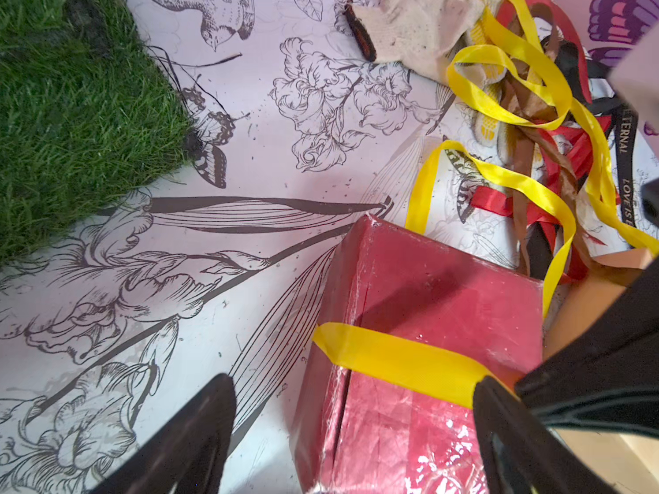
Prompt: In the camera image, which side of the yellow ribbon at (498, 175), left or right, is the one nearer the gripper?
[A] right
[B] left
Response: [B]

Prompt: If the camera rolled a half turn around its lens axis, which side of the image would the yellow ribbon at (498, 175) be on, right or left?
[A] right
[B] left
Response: [B]

